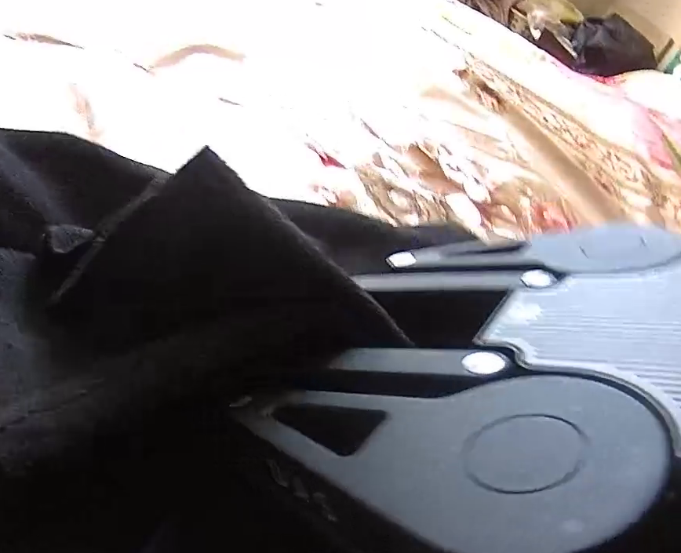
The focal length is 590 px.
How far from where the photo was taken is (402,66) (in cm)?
57.9

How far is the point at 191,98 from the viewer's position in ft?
1.07

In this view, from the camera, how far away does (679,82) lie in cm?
130.8

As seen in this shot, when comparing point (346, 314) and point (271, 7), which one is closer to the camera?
point (346, 314)

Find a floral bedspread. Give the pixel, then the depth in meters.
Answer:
[151,41], 0.346 meters

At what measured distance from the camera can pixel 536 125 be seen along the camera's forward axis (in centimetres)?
68.1

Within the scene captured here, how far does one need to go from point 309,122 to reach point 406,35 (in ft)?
1.23

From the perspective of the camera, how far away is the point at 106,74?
29.9cm

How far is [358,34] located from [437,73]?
0.10 metres

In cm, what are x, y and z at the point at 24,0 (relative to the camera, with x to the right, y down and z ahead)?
(-19.8, -19.6, 31.8)

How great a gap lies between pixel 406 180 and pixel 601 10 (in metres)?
2.27

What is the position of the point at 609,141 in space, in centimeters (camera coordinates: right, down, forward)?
(43.6, -23.3, 86.2)

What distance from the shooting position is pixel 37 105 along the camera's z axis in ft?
0.85

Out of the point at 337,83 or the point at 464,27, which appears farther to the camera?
the point at 464,27

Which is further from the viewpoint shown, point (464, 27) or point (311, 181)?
point (464, 27)

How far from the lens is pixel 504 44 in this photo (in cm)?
100.6

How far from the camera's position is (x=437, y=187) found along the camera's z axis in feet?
1.38

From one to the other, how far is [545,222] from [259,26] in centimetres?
29.6
